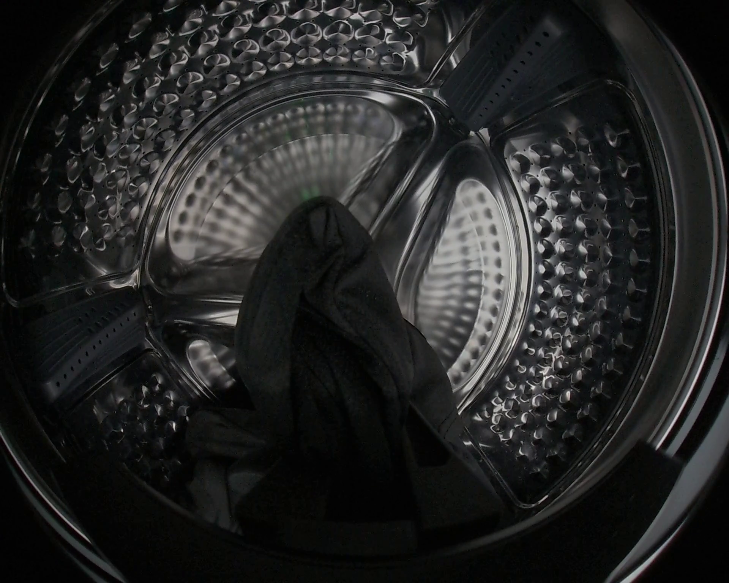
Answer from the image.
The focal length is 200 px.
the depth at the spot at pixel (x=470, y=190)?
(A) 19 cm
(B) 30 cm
A
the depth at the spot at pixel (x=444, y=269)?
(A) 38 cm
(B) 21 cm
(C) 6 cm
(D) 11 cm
B
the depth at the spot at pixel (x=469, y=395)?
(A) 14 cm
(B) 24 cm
B
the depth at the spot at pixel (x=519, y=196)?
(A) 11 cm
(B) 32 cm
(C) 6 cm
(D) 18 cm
D
